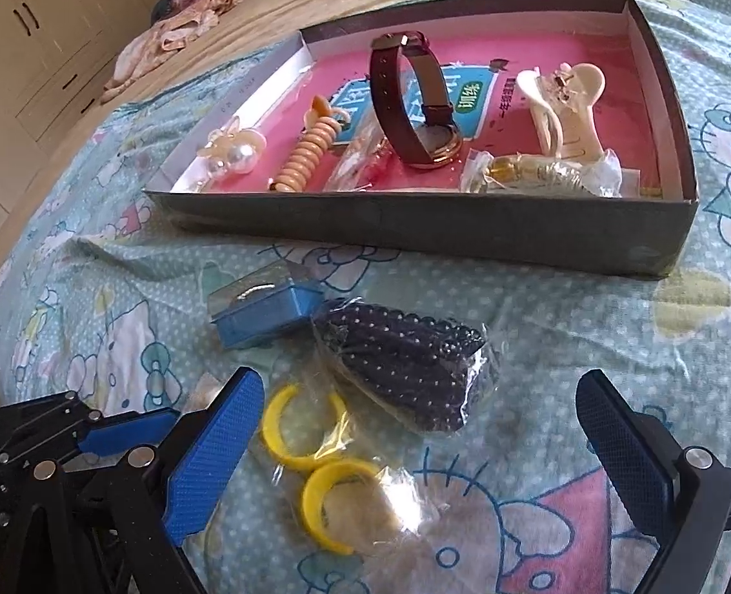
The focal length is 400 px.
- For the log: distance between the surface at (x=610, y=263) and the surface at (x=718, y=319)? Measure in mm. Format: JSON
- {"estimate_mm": 49}
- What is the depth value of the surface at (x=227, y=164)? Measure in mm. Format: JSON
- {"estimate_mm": 249}
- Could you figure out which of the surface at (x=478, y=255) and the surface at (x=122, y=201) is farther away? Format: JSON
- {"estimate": "surface at (x=122, y=201)"}
